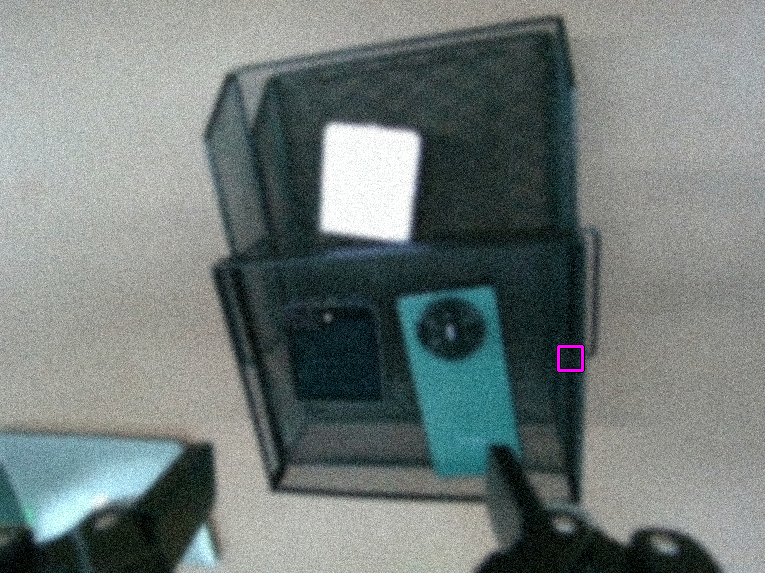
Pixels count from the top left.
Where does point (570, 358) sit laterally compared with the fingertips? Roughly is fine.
right: 14 cm
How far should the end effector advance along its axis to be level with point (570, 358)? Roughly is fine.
roughly 16 cm
